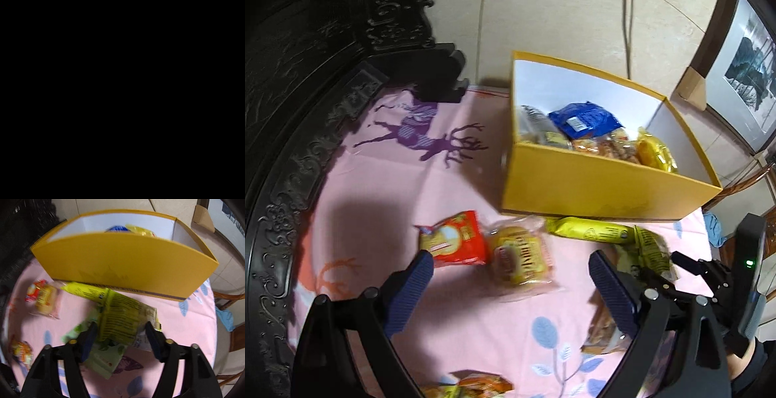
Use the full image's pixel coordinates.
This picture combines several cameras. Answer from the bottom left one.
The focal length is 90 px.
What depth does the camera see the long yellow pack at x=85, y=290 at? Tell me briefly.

The long yellow pack at x=85, y=290 sits about 16.5 cm away.

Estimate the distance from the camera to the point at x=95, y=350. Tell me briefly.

Somewhere near 10.9 cm.

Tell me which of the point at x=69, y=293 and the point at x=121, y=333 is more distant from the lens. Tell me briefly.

That would be the point at x=69, y=293.

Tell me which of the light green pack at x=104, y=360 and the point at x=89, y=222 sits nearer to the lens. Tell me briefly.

The light green pack at x=104, y=360 is closest.

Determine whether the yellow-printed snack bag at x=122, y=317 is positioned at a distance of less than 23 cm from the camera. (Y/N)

Y.

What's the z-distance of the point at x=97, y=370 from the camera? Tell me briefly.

9.2 cm from the camera.

